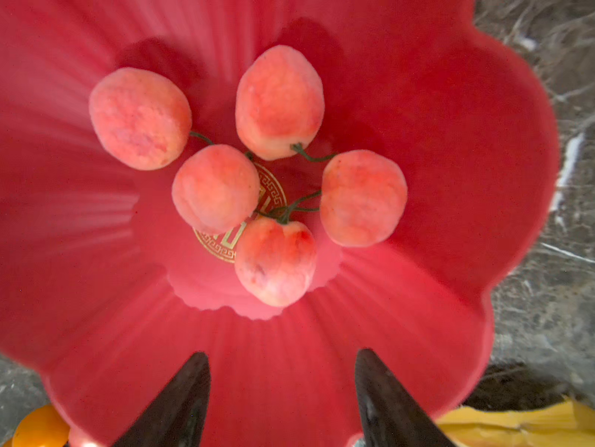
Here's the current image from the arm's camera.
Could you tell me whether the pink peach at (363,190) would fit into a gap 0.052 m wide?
Yes
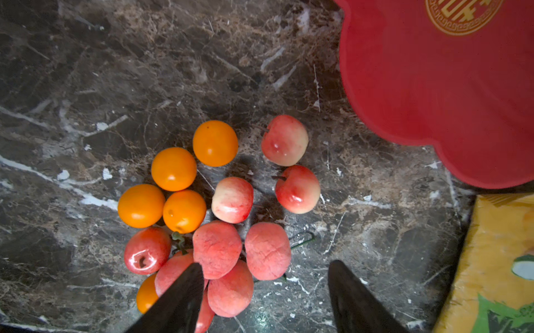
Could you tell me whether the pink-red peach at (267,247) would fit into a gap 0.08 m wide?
Yes
